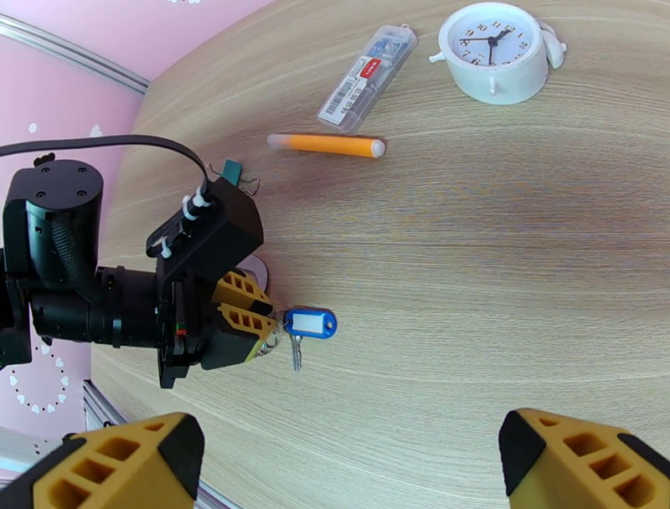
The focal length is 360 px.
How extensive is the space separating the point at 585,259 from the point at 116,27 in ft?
2.88

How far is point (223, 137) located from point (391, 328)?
1.063 ft

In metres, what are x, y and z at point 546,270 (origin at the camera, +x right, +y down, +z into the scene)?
(0.130, 0.004, 0.201)

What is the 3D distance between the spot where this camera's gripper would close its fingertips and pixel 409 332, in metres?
0.16

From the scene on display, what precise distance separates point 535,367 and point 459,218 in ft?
0.38

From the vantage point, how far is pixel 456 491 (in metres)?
0.20

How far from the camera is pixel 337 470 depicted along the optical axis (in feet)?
0.83

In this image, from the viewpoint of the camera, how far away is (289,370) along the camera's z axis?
11.51 inches

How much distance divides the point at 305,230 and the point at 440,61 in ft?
0.65

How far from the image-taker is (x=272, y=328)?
0.902 feet

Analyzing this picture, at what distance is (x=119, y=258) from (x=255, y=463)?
0.45m

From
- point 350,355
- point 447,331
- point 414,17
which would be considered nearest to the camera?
point 447,331

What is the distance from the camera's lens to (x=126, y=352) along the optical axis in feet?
1.54

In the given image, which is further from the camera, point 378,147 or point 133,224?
point 133,224

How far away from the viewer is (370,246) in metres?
0.27

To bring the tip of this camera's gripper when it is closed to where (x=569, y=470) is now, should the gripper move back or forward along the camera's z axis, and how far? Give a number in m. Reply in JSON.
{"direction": "back", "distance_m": 0.036}

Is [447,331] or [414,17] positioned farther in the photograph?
[414,17]

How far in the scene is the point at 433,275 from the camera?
0.796 ft

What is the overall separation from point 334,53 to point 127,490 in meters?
0.40

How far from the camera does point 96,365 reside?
549mm

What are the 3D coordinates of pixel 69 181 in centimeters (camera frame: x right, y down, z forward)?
(-16.1, -4.8, 14.8)

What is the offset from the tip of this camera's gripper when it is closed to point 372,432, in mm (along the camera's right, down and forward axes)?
(17, 78, 154)

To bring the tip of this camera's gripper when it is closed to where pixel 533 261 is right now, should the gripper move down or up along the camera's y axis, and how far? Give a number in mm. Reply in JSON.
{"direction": "up", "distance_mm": 51}

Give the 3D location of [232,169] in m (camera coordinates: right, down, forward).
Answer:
(-0.127, -0.106, 0.369)

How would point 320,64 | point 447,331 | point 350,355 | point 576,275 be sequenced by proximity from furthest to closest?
point 320,64 → point 350,355 → point 447,331 → point 576,275

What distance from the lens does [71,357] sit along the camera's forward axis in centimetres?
58.8

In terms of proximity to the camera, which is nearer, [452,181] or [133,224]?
[452,181]
